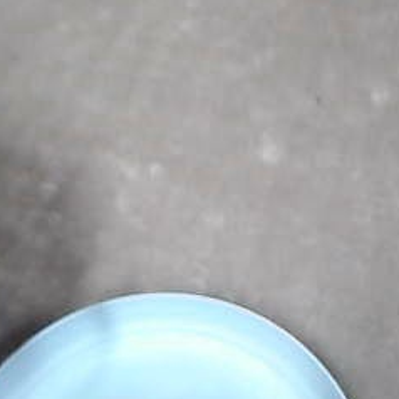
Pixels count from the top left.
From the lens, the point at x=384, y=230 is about 0.448 m away.
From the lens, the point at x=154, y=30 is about 0.569 m away.
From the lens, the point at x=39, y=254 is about 0.449 m away.
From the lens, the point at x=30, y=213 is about 0.468 m away.
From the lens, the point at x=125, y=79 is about 0.539 m away.
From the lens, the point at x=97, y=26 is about 0.575 m away.
